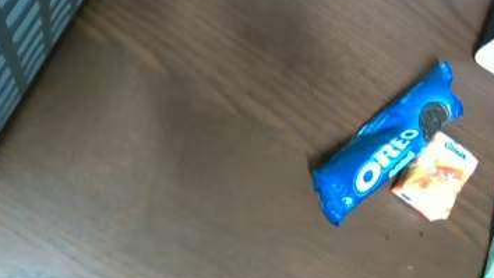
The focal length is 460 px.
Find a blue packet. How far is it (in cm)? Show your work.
Position in the image: (390, 140)
Edge pixels: (370, 121), (407, 164)
Size in the image = √((407 − 370)² + (164 − 121)²) = 57 px
Real size ≈ 5.4 cm
Distance = focal length × real size ÷ size in the image = 460 × 5.4 ÷ 57 = 43.6 cm
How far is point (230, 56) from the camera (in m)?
0.424
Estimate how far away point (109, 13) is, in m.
0.403
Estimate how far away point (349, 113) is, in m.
0.445
